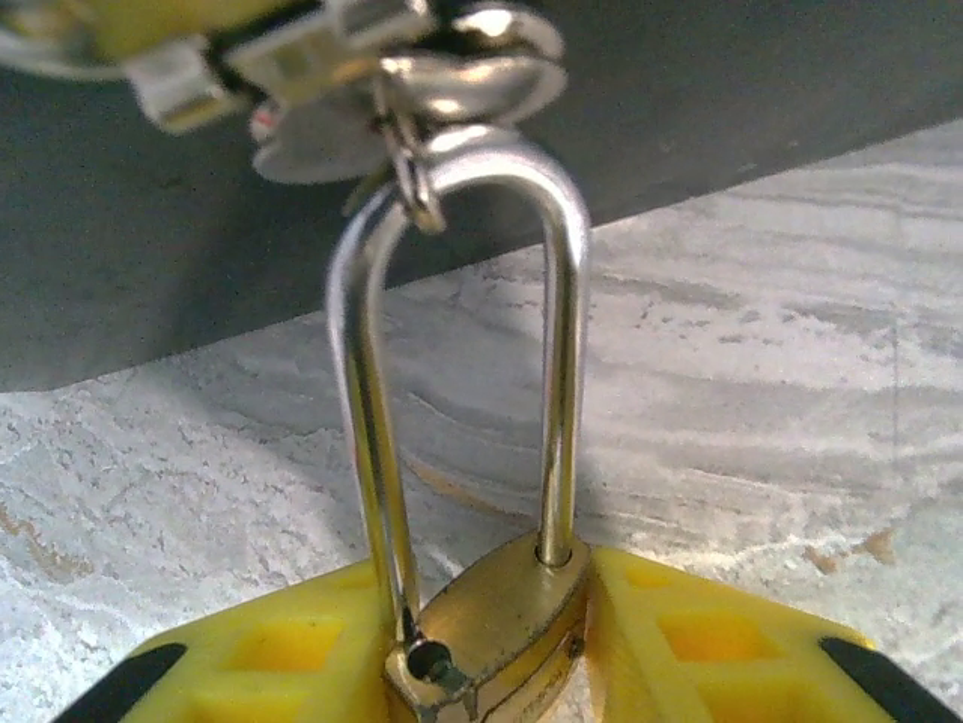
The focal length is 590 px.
how far the padlock seen at column 489, row 640 from gripper fingers
[meters] Digits only. Don't guess: give "not visible" if it isn't shown. 0.021
